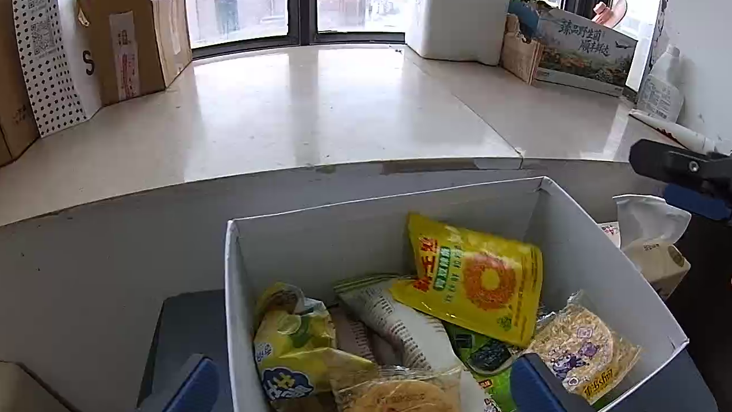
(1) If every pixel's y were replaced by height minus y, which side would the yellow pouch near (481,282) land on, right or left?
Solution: right
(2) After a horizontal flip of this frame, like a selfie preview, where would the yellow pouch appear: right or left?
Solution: left
